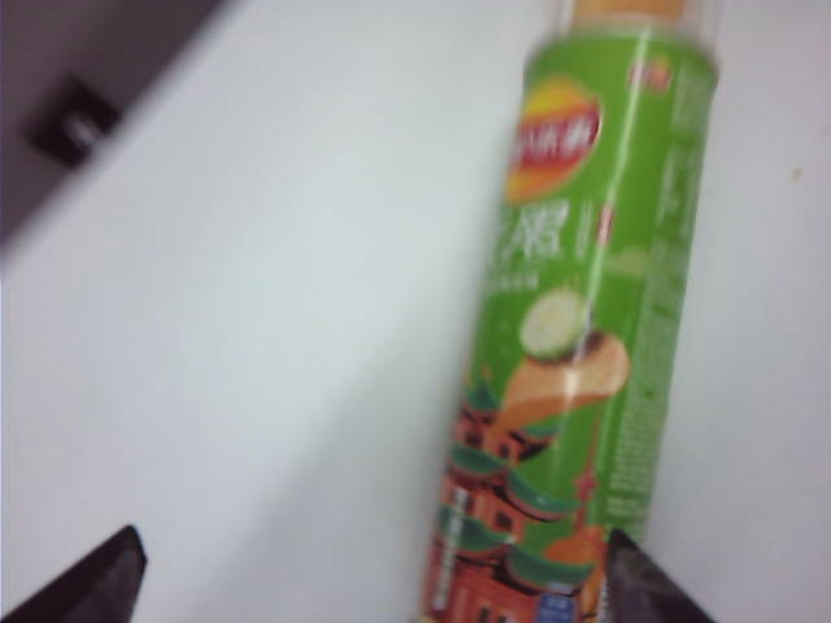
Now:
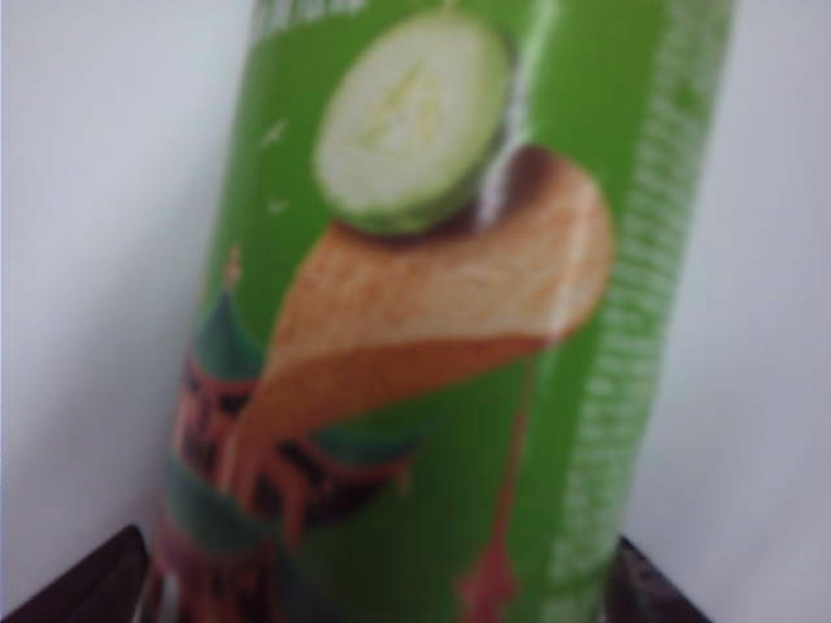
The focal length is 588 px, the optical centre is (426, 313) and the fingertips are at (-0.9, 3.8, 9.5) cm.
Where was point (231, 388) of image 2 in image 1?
[486, 415]
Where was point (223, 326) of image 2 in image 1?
[483, 392]
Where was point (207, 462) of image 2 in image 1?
[476, 442]
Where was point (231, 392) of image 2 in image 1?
[486, 416]
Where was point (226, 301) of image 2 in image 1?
[484, 383]
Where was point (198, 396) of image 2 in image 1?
[470, 419]
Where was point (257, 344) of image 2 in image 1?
[497, 398]
